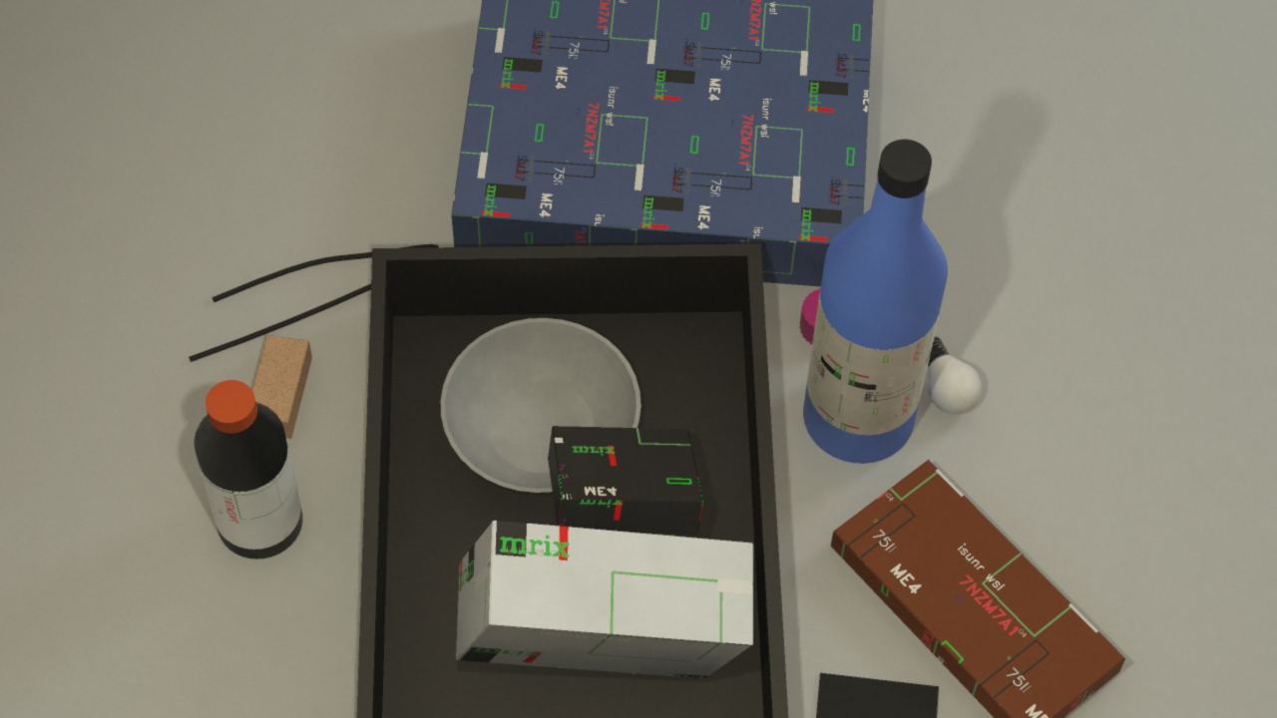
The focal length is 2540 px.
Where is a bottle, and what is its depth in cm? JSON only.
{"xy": [877, 317], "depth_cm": 154.7}
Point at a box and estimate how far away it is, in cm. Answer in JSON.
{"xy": [625, 480], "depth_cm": 159.1}
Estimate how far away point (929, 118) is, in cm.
185.3
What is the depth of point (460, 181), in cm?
174.9
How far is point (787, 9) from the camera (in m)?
1.829
